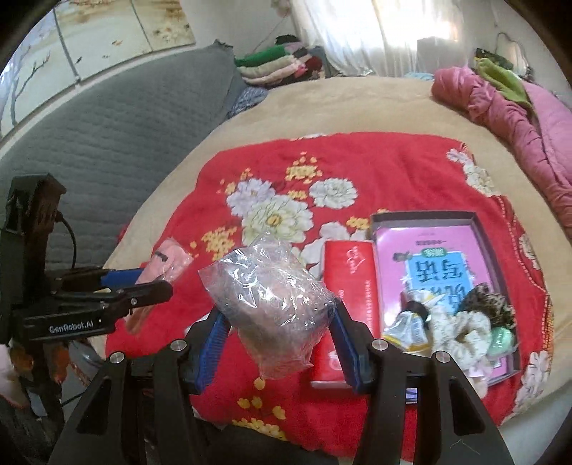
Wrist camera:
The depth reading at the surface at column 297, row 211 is 0.47 metres.
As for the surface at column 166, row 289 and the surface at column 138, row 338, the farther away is the surface at column 138, row 338.
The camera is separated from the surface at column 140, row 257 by 0.52 metres.
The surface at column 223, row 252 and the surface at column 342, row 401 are 0.35 metres apart.
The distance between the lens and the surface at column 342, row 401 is 0.22 metres.
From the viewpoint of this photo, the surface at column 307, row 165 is 0.57 metres away.
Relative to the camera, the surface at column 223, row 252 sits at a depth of 0.44 metres.
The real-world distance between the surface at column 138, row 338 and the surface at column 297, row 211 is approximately 0.44 metres.
